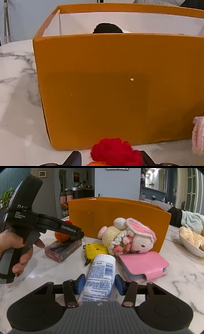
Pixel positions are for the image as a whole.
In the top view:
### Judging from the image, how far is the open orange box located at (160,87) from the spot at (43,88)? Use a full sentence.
Taking depth into account, the open orange box located at (160,87) and the spot at (43,88) are 9.0 centimetres apart.

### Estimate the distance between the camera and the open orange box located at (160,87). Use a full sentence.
From where the picture was taken, the open orange box located at (160,87) is about 16.0 centimetres away.

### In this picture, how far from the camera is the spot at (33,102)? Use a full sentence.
Looking through the camera, the spot at (33,102) is about 25.9 centimetres away.

